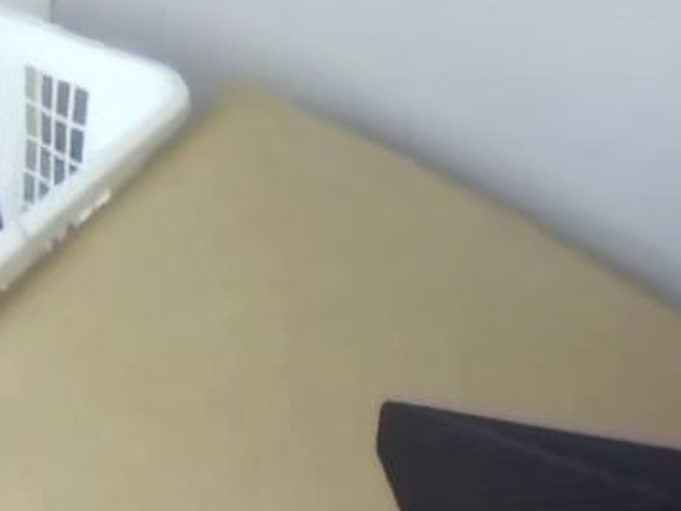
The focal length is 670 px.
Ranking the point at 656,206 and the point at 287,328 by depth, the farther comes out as the point at 656,206.
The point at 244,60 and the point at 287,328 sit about 50.9 centimetres from each other.
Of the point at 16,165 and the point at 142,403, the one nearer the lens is the point at 142,403.
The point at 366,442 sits 36.0 centimetres from the camera.
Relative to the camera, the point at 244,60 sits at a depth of 81.0 centimetres.
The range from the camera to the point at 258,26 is 77.5 centimetres.
